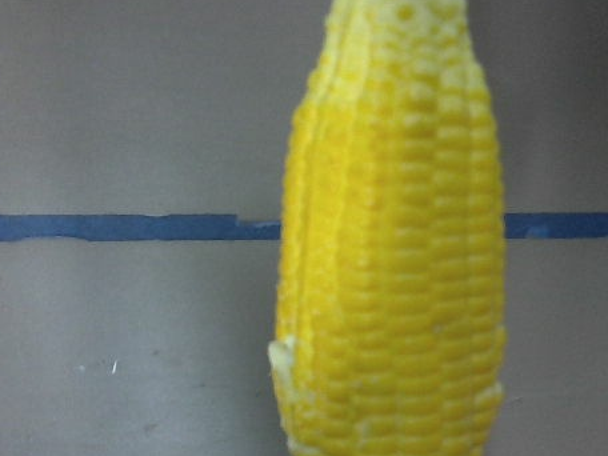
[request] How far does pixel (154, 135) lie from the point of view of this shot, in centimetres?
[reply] 22.9 cm
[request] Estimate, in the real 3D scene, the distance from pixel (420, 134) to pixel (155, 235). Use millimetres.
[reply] 147 mm
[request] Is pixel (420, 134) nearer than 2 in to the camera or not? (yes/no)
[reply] no
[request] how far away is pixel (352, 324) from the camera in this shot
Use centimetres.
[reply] 11.5 cm
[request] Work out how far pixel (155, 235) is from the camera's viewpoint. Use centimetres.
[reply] 23.7 cm
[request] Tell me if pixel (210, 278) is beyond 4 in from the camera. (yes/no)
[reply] yes
